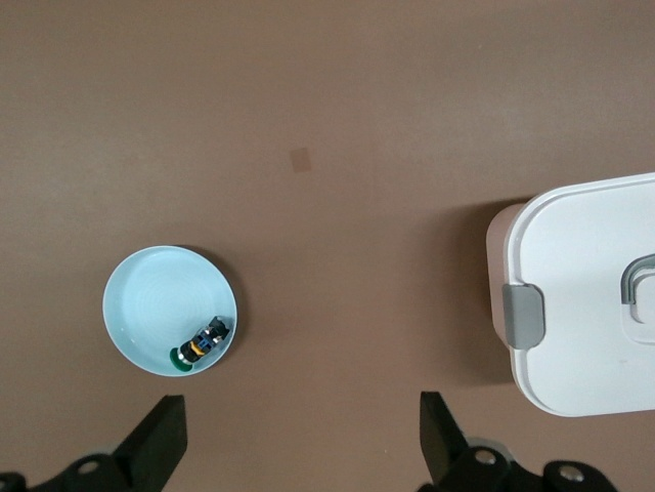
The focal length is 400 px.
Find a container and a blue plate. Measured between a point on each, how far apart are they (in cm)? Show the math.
Container: at (584, 308), depth: about 38.1 cm
Blue plate: at (134, 296), depth: about 55.5 cm
Gap in the image plane: about 52.2 cm
Depth gap = 55.5 - 38.1 = 17.4 cm
Total distance = sqrt(gap in the image plane^2 + depth gap^2) = sqrt(52.2^2 + 17.4^2) = 55.0 cm
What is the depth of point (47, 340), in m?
0.573
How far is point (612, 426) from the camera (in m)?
0.564
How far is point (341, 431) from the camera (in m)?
0.579
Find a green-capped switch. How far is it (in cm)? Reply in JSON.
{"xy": [200, 343], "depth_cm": 52.3}
